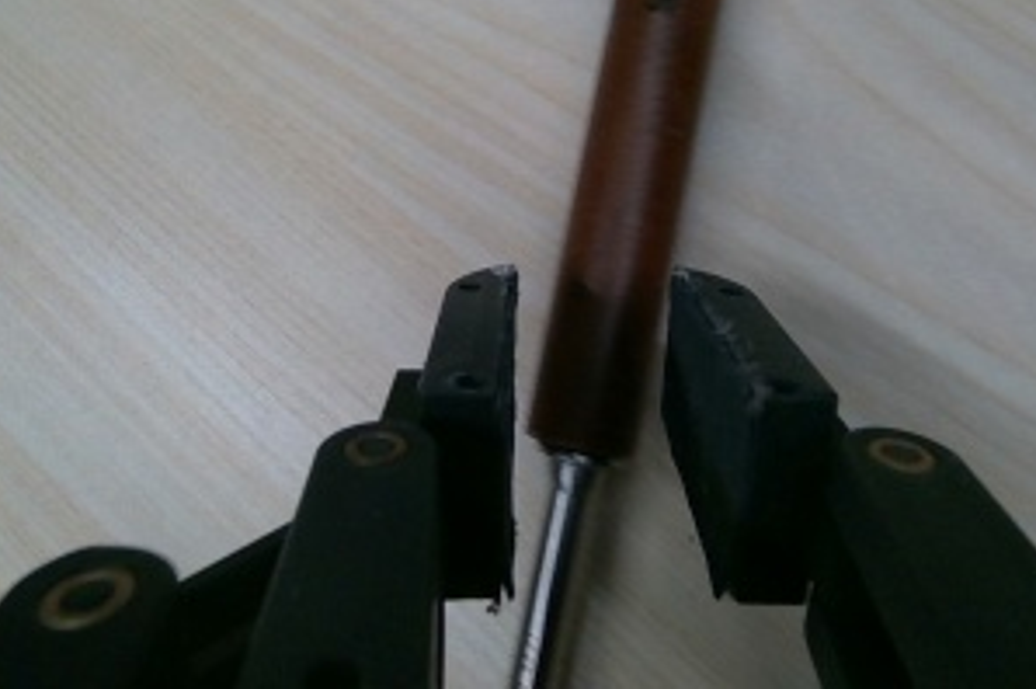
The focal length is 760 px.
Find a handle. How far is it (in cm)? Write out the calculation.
Location: (651, 78)
Endpoints: (584, 140), (686, 160)
Span in pixels = sqrt((686 - 584)^2 + (160 - 140)^2) = 104 px
True span ≈ 1.7 cm
Depth = focal length * true span / span in pixels = 760 * 1.7 / 104 = 12.4 cm
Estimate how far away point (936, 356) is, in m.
0.120
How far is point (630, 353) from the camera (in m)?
0.120
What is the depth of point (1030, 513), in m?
0.115
